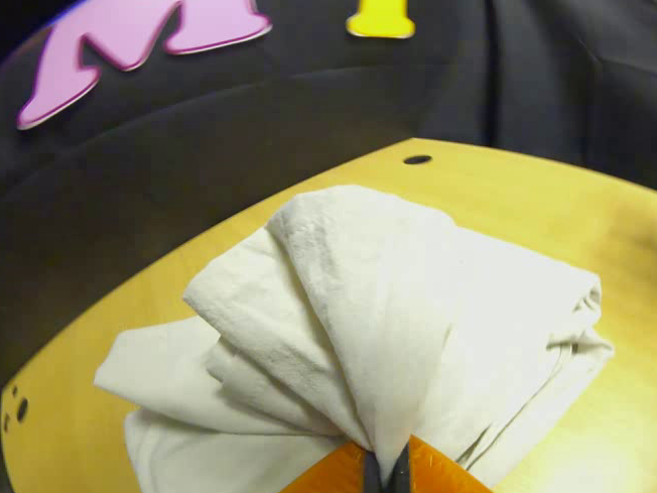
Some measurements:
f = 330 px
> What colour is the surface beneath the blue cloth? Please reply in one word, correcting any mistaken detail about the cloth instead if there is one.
White
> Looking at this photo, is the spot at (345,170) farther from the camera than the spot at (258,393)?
yes
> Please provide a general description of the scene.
A crumpled, loosely folded white cloth rests on a yellowish surface, with the orange tips of a gripper meeting it at the bottom of the view. Behind it is a dark backdrop bearing parts of pink and yellow lettering.
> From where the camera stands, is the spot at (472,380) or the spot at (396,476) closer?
spot at (396,476)
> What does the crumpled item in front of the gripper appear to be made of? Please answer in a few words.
Soft woven fabric
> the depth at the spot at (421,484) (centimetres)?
7.1
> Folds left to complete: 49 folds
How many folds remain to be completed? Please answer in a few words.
49 folds
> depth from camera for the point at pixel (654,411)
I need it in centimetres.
9.0
